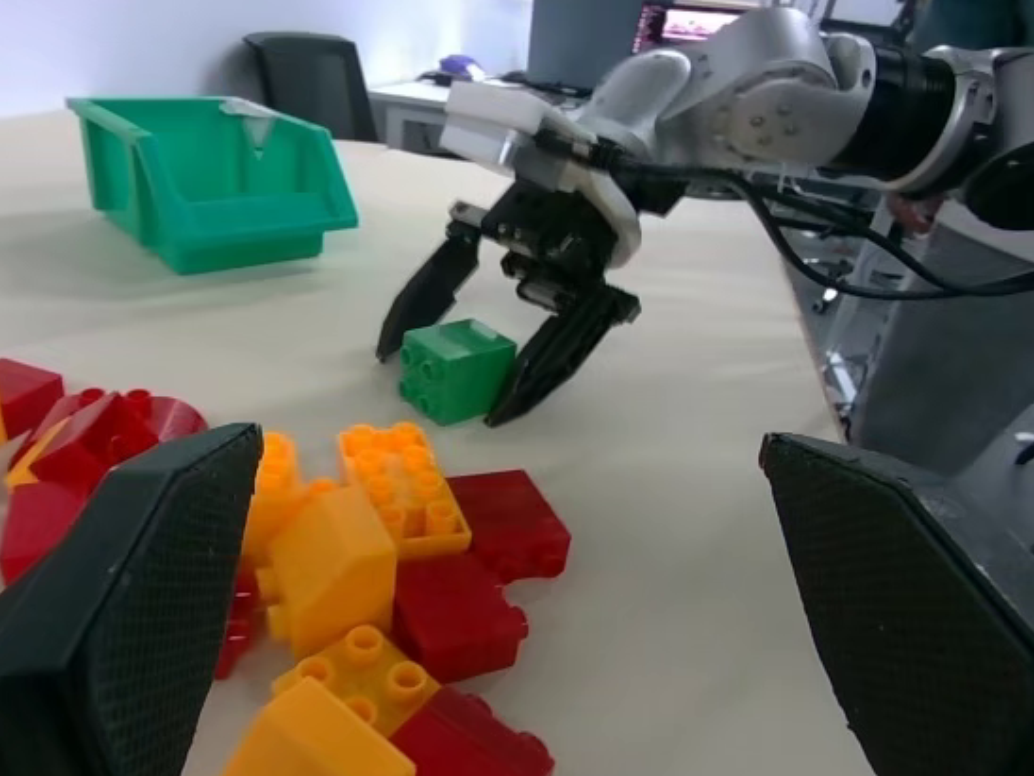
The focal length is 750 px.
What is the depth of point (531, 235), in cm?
33.6
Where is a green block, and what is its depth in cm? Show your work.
Position in the image: (457, 361)
Edge pixels: (402, 345), (497, 392)
Apparent size = sqrt((497 - 402)^2 + (392 - 345)^2) = 106 px
Actual size: about 4.7 cm
Depth = focal length * actual size / apparent size = 750 * 4.7 / 106 = 33.3 cm
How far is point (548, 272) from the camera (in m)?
0.34
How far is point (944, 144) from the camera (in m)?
0.33
